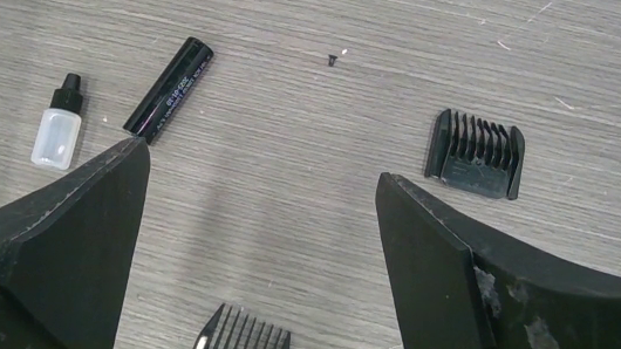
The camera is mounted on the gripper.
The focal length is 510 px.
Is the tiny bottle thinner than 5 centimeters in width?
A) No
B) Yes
B
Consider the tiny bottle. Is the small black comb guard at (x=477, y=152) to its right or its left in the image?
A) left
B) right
B
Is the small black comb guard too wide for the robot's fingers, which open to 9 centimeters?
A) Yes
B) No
B
